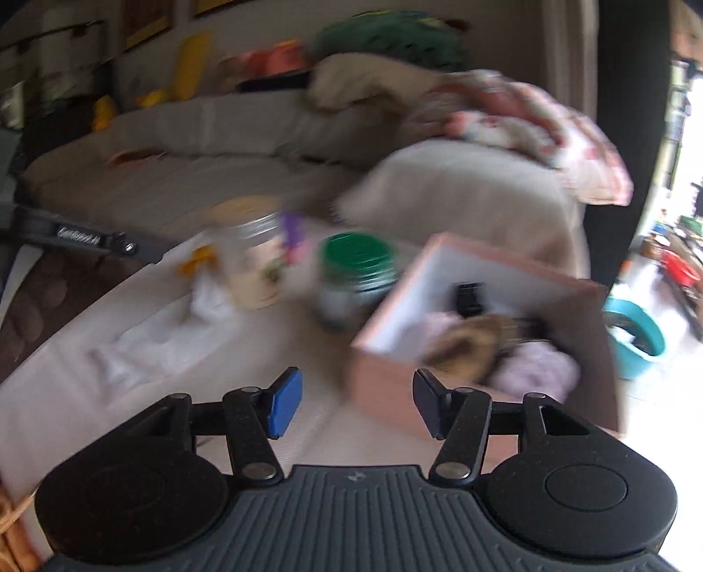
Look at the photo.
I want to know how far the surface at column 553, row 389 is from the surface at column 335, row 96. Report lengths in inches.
39.5 inches.
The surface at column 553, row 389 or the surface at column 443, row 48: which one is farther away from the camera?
The surface at column 443, row 48.
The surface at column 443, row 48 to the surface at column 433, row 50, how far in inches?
1.2 inches.
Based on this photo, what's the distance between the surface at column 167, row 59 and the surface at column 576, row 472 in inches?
88.5 inches.
